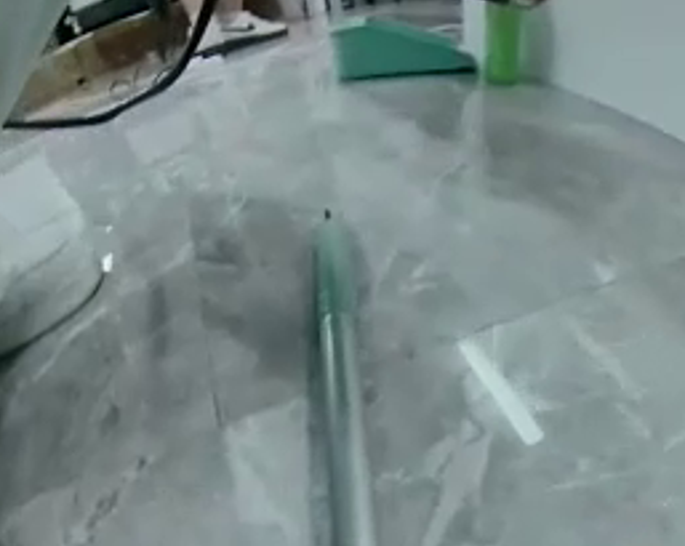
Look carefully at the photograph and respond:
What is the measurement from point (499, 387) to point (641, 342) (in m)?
0.11

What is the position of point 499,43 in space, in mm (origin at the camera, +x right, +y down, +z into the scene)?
(277, -439, 720)

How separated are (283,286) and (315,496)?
17.3 centimetres

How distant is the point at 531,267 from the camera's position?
11.50 inches

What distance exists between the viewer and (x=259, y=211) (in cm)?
41.7

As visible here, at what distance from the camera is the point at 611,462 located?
16.0 centimetres

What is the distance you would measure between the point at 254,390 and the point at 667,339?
10.66 inches

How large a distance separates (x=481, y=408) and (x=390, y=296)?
0.11 meters

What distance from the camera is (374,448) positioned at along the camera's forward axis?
0.19 m

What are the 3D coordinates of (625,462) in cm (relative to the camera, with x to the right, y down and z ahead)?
(14.4, 8.6, 15.8)

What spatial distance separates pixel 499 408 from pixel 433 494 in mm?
62

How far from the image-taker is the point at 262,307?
0.29m

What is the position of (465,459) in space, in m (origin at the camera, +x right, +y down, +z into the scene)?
(0.061, 0.089, 0.175)

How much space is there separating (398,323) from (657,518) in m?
0.19

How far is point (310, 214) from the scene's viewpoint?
39.7 centimetres

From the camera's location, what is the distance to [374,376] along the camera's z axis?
22.7 centimetres

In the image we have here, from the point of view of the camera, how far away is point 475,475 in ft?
0.55

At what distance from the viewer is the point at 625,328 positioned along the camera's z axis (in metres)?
0.23
